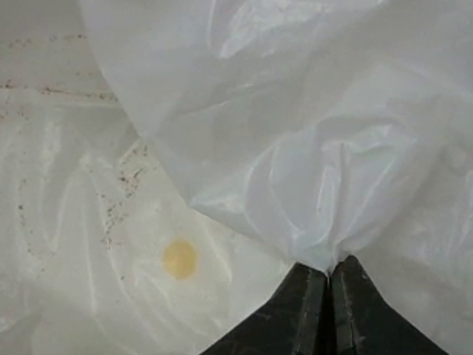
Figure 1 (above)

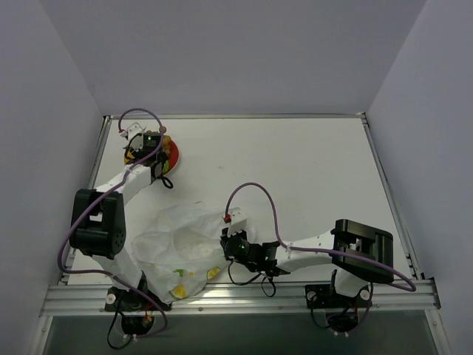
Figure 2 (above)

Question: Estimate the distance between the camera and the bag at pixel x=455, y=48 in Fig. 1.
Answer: Somewhere near 17 centimetres.

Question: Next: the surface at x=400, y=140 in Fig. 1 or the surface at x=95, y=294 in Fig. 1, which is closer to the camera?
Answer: The nearer one is the surface at x=400, y=140 in Fig. 1.

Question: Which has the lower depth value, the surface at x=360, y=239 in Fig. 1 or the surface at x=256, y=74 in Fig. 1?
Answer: The surface at x=360, y=239 in Fig. 1 is closer.

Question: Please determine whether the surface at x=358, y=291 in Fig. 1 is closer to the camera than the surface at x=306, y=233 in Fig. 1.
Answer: yes

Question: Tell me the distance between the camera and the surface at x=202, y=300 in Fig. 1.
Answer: Estimated at 19 centimetres.

